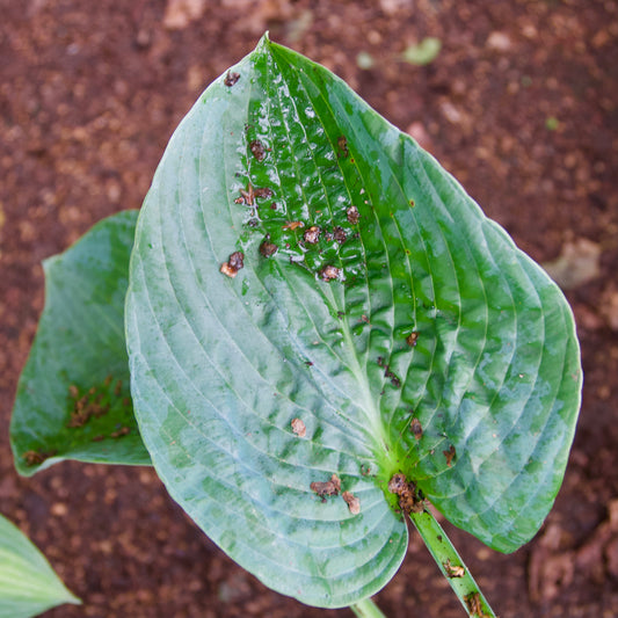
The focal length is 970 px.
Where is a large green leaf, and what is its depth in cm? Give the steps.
Pixel: (335, 339)
Endpoints: (215, 84), (497, 547)
Apparent size = √((497 - 215)² + (547 - 84)²) = 542 px
Physical size ≈ 20.9 cm
Distance from the camera = focal length × physical size / apparent size = 970 × 20.9 / 542 = 37.4 cm
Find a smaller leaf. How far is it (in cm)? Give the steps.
Pixel: (80, 360)
Endpoints: (66, 457), (103, 220)
Apparent size = √((103 - 66)² + (457 - 220)²) = 240 px
Physical size ≈ 11.2 cm
Distance from the camera = focal length × physical size / apparent size = 970 × 11.2 / 240 = 45.3 cm
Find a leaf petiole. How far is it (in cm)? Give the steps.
Pixel: (451, 565)
Endpoints: (417, 513), (485, 617)
Apparent size = √((485 - 417)² + (617 - 513)²) = 124 px
Physical size ≈ 4.9 cm
Distance from the camera = focal length × physical size / apparent size = 970 × 4.9 / 124 = 38.3 cm
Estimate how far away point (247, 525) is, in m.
0.37
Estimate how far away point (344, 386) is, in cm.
39.0
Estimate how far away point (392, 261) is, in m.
0.37
